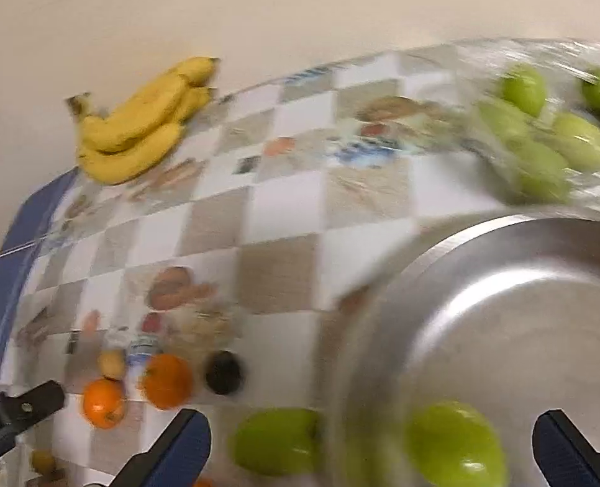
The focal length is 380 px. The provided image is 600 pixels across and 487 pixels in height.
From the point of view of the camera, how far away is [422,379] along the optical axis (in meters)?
0.186

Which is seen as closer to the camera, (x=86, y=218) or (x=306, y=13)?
(x=306, y=13)

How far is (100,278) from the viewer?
1.179 ft

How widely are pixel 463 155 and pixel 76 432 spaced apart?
399 millimetres

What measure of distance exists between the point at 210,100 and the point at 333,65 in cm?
16.9

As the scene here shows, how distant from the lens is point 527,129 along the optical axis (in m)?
0.220

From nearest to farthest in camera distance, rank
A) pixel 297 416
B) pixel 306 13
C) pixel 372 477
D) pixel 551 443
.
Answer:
pixel 551 443 < pixel 372 477 < pixel 297 416 < pixel 306 13

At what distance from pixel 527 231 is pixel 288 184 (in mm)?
192

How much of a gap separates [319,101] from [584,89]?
0.831 feet

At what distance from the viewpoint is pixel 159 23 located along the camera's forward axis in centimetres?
40.5

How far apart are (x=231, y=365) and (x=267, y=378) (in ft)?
0.079

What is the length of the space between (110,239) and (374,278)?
1.000 feet

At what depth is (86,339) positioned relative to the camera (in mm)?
321

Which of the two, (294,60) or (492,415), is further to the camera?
(294,60)

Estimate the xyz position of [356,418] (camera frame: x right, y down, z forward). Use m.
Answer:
(0.025, 0.084, 0.168)

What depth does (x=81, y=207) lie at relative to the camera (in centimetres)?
48.1

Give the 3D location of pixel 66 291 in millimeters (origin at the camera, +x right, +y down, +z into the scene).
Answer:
(-274, 42, 381)

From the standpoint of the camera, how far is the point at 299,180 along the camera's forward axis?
314 mm

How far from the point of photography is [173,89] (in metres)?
0.409

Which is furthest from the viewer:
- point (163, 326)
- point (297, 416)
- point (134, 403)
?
point (163, 326)

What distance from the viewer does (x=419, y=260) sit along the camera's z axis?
19.5 cm

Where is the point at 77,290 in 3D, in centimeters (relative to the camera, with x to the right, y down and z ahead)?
(-25.0, 4.1, 37.1)

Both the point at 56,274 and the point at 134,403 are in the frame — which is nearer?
the point at 134,403
